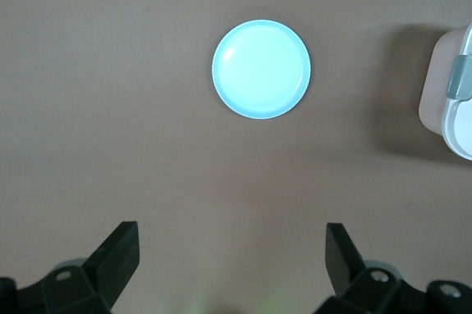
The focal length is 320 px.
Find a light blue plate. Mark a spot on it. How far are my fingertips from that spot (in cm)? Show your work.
Where the fingertips would meet: at (232, 240), depth ≈ 16.4 cm
Light blue plate: at (261, 70), depth ≈ 61.1 cm
Forward = object depth - fingertip depth = 61.1 - 16.4 = 44.7 cm
Right of the fingertips ≈ 2.8 cm
Down from the fingertips ≈ -15.9 cm
Total distance = √(forward² + right² + down²) = √(44.7² + 2.8² + (-15.9)²) = 47.5 cm
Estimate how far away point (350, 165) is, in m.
0.646
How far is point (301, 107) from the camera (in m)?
0.629
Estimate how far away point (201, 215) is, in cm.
66.9
